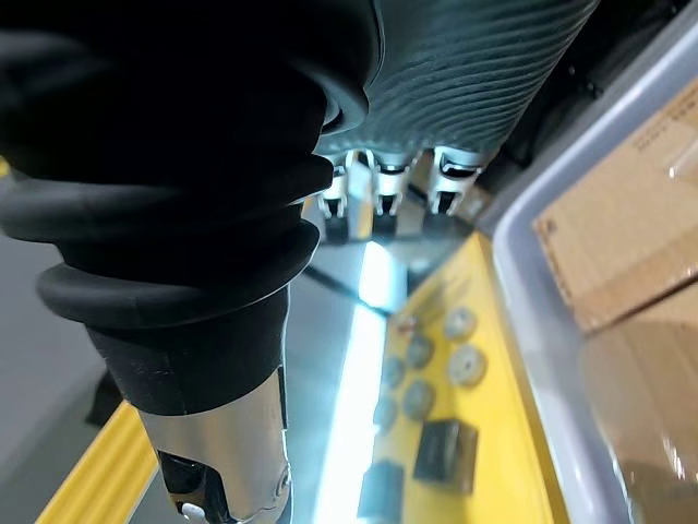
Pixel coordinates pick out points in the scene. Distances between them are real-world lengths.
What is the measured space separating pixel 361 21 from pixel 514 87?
4.4 centimetres

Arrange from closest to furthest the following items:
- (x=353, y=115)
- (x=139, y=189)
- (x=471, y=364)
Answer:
(x=139, y=189) < (x=353, y=115) < (x=471, y=364)

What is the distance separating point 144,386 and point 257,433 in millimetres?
27

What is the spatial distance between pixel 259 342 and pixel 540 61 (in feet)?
0.272

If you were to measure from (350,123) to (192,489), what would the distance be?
0.089 meters

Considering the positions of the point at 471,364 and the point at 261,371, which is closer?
the point at 261,371

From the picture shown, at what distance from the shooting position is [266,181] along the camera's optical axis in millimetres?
53

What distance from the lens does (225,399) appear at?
0.067 m

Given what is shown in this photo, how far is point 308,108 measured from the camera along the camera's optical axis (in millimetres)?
54

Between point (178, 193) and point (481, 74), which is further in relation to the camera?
point (481, 74)

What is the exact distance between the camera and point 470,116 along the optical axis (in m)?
0.085

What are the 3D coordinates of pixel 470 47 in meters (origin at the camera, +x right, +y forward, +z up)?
(0.025, 0.064, 0.044)

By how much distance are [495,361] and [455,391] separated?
0.103 metres

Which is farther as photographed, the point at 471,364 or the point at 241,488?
the point at 471,364

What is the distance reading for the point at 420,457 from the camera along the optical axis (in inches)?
25.54

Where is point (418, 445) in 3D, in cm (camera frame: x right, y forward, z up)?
(15.4, 66.9, -34.5)

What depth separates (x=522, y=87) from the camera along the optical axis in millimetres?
78

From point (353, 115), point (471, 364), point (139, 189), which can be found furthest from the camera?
point (471, 364)

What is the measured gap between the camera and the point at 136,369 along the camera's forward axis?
6.1cm

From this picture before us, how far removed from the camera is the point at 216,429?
6.9 centimetres

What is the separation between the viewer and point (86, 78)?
0.037 m

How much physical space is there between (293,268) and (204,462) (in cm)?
4.8

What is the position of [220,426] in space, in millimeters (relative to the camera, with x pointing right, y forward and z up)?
(-25, 69, -32)
